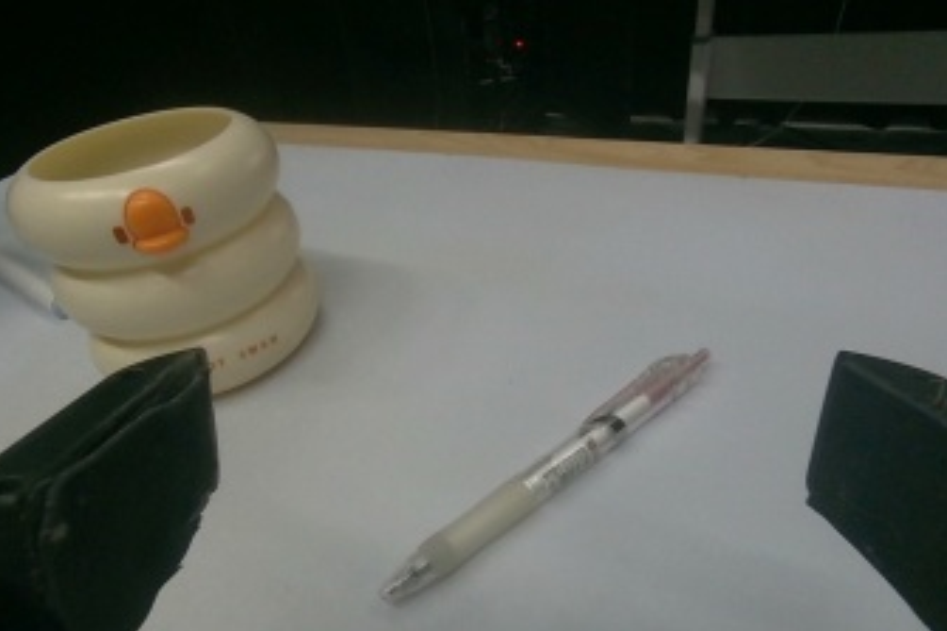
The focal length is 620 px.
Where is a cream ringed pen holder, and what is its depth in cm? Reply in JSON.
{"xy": [148, 205], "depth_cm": 20.5}
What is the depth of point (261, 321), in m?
0.252
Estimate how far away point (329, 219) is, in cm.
39.2
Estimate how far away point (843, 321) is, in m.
0.251
